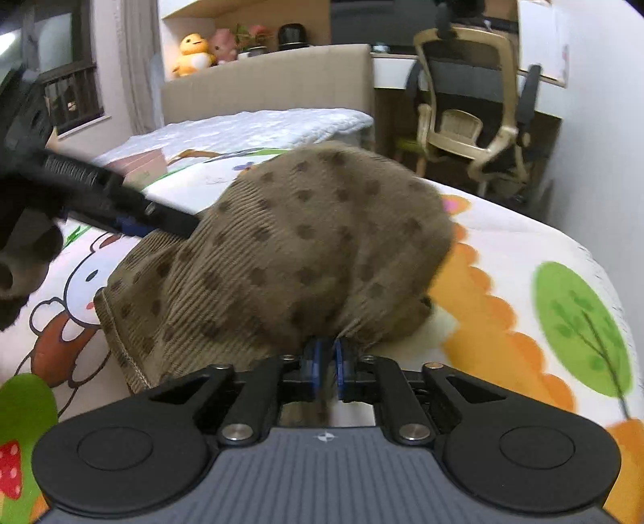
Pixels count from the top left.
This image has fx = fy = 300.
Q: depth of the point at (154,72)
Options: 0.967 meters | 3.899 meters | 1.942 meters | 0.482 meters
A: 1.942 meters
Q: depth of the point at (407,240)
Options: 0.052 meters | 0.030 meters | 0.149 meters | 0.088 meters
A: 0.149 meters
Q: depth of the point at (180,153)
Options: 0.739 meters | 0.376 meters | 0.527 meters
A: 0.739 meters
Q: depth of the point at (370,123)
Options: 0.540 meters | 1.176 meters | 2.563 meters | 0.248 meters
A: 1.176 meters
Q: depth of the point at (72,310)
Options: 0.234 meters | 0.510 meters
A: 0.234 meters
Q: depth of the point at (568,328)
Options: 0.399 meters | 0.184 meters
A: 0.184 meters
